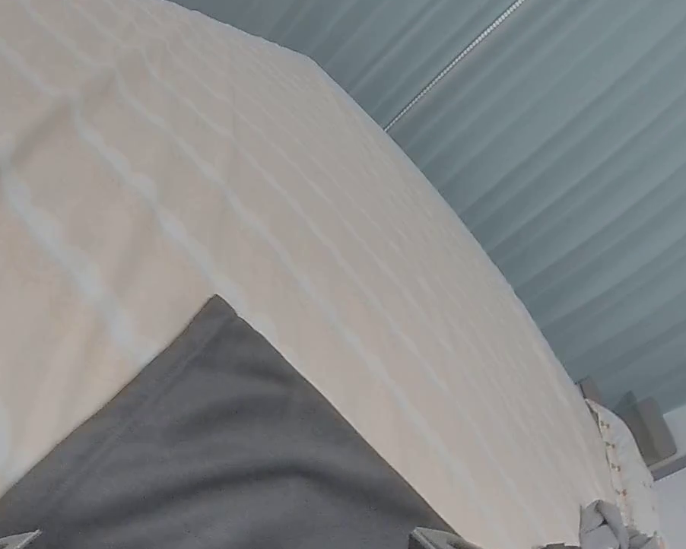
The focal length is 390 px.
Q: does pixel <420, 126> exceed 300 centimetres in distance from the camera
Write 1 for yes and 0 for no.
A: 0
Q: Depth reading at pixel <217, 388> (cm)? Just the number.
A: 17.1
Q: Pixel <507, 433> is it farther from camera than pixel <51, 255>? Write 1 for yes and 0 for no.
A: 1
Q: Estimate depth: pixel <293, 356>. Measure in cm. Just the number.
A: 23.9
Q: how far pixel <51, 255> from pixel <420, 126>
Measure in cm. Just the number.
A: 146.0
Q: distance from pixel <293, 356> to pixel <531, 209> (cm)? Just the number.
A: 144.1
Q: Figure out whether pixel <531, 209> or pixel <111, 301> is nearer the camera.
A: pixel <111, 301>
